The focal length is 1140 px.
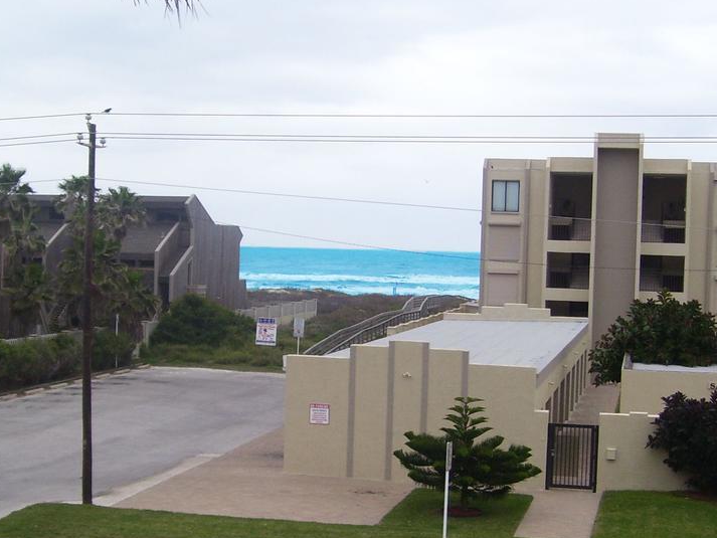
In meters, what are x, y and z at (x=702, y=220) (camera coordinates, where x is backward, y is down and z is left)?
(-58.25, -2.38, -17.14)

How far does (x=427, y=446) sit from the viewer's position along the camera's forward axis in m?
26.1

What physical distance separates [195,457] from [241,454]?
1.42 m

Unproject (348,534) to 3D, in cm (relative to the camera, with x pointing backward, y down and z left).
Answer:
(-2296, 539, 20)

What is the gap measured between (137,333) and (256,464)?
29.9 metres

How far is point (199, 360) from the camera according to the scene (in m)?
61.8

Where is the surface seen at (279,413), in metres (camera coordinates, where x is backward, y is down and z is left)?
(-44.84, 5.74, 3.14)

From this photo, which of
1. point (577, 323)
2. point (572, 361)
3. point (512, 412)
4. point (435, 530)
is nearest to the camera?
point (435, 530)

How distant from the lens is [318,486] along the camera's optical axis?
29881 mm

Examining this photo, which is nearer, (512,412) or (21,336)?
(512,412)

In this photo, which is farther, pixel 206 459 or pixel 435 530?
pixel 206 459

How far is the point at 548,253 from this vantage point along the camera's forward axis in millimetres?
61298

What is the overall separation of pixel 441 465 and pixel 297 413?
691 centimetres

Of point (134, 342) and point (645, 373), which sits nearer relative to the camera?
point (645, 373)

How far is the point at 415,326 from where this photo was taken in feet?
155

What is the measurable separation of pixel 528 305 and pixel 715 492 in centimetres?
3413

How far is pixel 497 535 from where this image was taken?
23.7 m

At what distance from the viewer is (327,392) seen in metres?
31.5

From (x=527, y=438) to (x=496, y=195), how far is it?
3260 cm

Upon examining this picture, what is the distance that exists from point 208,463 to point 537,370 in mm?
9911

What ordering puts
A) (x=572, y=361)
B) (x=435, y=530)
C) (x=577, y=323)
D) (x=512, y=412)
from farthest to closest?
1. (x=577, y=323)
2. (x=572, y=361)
3. (x=512, y=412)
4. (x=435, y=530)

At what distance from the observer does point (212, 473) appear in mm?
31257

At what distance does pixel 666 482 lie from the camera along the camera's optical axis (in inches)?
1120
